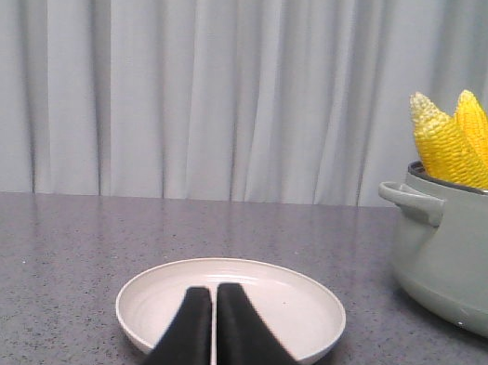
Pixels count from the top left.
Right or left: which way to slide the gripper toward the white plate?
right
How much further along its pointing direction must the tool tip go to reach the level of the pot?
9.8 inches
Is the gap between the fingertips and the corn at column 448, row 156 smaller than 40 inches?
yes
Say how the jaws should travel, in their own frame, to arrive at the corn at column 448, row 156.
right 8.6 inches, down 1.9 inches and forward 12.0 inches
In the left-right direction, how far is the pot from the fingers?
right 8.2 inches
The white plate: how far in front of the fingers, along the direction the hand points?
10.1 inches
